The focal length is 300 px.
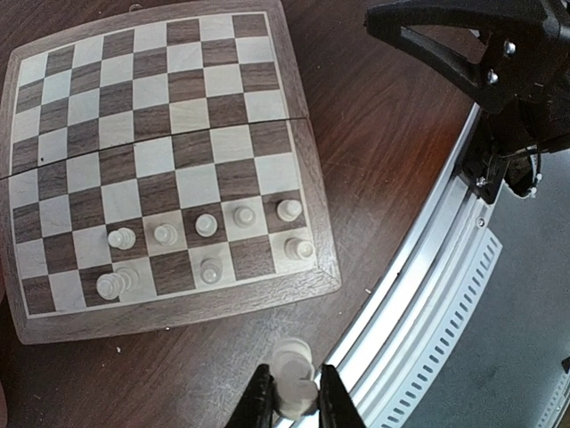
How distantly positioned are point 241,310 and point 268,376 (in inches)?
5.45

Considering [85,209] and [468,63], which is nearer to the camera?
[468,63]

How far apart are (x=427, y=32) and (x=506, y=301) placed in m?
0.364

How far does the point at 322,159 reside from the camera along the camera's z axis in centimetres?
26.6

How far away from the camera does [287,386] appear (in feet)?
0.289

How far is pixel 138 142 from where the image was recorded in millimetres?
206

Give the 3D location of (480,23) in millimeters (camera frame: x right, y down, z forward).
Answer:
(73, -77, 83)

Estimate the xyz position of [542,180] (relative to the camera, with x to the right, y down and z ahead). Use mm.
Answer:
(379, -64, 345)

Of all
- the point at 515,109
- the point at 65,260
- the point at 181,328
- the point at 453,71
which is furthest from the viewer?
the point at 515,109

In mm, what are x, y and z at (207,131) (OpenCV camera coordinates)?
(-66, -70, 219)

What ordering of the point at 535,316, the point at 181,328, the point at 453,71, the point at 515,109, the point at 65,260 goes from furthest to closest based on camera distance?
the point at 535,316 > the point at 515,109 > the point at 181,328 > the point at 65,260 > the point at 453,71

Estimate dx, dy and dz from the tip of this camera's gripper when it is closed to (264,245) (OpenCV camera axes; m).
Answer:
(-0.023, -0.036, 0.130)

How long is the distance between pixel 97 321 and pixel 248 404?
0.187m

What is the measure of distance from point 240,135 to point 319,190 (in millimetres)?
76

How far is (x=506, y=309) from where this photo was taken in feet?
1.004

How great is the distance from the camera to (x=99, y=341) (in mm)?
209

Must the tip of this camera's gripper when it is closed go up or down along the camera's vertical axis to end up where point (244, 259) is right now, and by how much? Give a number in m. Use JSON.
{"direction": "up", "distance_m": 0.025}

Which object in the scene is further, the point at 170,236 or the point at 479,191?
the point at 479,191

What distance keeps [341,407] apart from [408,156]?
271 mm

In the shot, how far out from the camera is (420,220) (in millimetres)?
286

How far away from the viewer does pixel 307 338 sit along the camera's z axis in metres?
0.250

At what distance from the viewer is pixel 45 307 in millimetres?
179

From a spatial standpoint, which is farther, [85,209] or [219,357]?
[219,357]

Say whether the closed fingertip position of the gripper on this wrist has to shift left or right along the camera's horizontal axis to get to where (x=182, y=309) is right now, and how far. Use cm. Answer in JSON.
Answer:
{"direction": "left", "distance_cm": 8.4}

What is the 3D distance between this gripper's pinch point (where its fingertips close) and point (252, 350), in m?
0.160

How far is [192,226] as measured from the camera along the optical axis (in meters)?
0.212

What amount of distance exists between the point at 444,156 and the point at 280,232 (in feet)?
0.685
